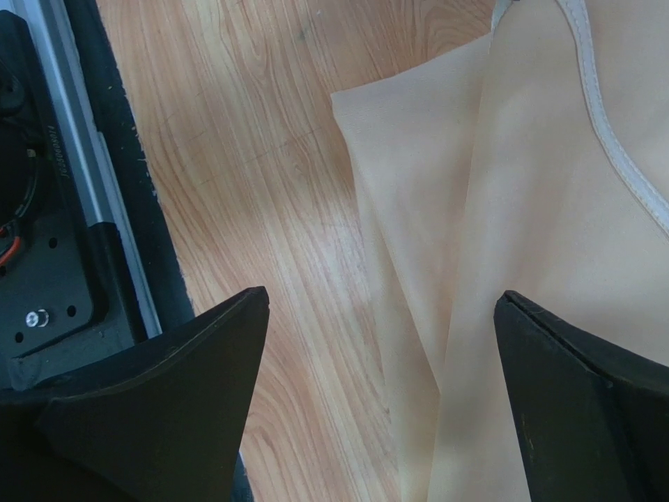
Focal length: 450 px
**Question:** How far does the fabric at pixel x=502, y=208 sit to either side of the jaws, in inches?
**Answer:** right by 2.0 inches

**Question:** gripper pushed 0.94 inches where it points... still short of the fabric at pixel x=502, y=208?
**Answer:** yes

